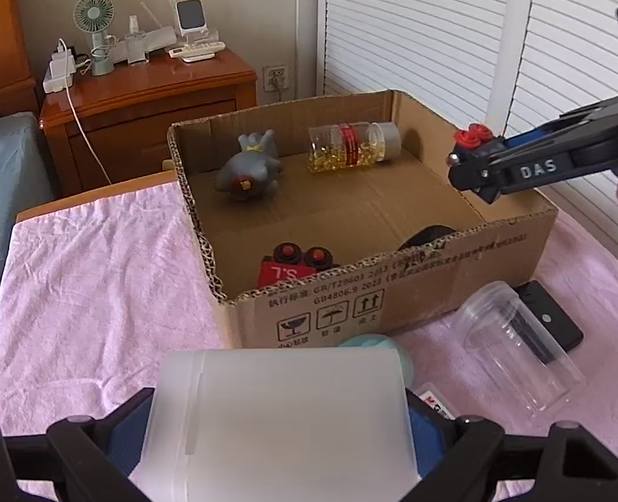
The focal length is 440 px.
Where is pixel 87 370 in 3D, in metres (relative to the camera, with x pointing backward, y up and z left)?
(-0.269, -0.080, 0.152)

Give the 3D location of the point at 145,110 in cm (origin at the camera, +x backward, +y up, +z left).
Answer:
(-85.5, 30.1, 33.6)

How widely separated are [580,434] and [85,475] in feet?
0.344

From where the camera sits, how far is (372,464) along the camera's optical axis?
0.381ft

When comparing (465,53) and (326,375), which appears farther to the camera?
(465,53)

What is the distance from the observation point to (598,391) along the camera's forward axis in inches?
10.36

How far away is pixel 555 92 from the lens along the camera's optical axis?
57.7 cm

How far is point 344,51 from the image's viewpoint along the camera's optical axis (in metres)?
1.197

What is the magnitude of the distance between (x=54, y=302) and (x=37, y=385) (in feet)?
0.266

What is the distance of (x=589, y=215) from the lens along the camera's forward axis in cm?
58.4

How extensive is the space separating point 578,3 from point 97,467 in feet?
2.348

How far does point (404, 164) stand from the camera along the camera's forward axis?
0.450m

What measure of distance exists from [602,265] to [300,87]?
1238 millimetres

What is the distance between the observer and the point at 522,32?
59.2 cm

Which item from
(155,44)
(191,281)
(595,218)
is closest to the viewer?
(191,281)

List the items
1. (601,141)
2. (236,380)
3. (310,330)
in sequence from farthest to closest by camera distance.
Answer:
(310,330) > (601,141) > (236,380)

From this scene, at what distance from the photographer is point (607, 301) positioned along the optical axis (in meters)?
0.330

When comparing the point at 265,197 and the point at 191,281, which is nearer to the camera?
the point at 191,281

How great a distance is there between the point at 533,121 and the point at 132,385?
68.5cm

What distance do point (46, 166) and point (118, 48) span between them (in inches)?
13.93

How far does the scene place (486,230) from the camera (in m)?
0.267

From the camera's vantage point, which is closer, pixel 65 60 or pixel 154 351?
pixel 154 351

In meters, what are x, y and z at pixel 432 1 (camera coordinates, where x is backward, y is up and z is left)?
(-0.798, 0.526, -0.265)
